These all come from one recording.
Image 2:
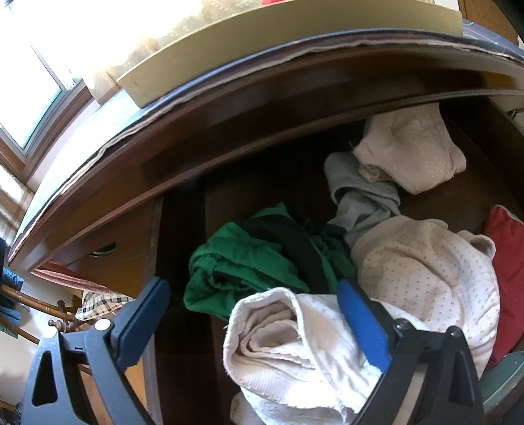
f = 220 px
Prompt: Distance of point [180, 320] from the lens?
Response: Roughly 141 mm

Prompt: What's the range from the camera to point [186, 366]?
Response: Roughly 121 mm

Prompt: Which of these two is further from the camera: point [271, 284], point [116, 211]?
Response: Point [116, 211]

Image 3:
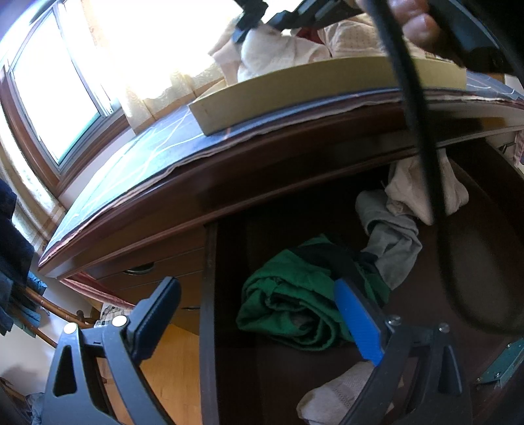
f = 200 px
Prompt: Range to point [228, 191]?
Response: Roughly 150 mm

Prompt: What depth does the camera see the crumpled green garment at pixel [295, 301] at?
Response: Roughly 134 mm

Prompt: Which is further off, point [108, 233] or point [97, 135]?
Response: Point [97, 135]

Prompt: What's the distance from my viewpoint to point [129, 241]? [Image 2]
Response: Roughly 252 mm

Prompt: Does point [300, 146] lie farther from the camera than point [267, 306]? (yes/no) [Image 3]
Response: No

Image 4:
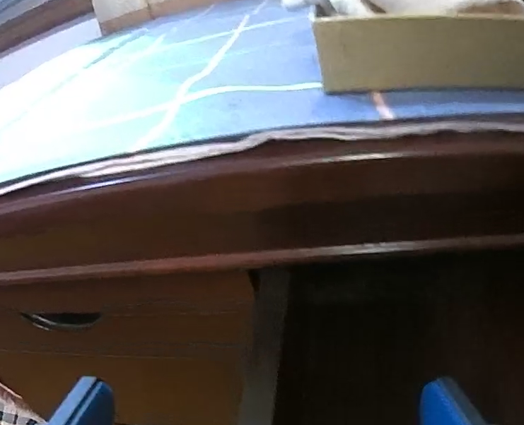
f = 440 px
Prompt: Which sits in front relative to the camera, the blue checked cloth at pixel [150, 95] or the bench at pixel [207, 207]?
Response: The bench

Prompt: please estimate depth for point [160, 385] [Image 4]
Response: Roughly 315 mm

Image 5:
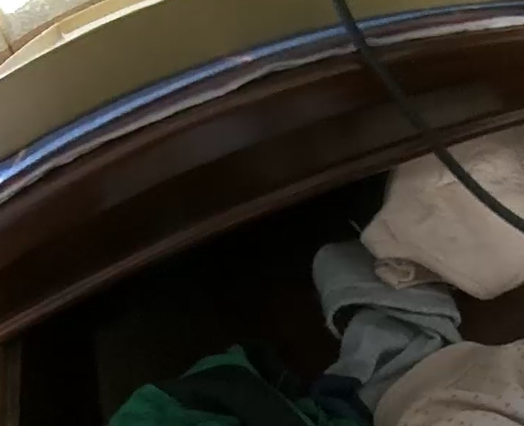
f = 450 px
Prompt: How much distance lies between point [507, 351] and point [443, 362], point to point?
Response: Roughly 31 mm

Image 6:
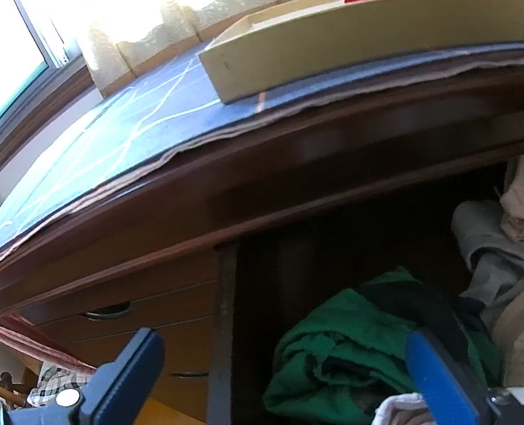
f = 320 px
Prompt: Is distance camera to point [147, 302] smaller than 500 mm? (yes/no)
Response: Yes

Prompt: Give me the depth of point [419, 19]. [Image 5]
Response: Roughly 155 mm

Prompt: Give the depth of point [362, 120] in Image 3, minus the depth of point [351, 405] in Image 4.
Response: -108 mm

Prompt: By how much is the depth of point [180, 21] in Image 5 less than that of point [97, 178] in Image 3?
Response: 161 mm

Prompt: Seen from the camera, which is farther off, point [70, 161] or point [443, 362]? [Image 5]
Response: Point [443, 362]

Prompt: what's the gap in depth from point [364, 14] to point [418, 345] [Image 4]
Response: Roughly 71 mm

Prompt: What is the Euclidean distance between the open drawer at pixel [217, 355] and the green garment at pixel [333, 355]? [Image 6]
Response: Roughly 54 mm

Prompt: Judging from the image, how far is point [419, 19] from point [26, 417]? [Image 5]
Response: Roughly 226 mm

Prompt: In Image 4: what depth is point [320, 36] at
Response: Roughly 157 mm

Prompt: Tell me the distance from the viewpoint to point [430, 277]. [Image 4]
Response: Roughly 277 mm

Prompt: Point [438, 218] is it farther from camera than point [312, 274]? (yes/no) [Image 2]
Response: Yes

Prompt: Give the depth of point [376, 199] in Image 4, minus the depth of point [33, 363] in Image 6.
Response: -896 mm

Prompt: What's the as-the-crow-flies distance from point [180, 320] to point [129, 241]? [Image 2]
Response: Roughly 168 mm

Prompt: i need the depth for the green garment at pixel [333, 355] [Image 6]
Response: Roughly 129 mm

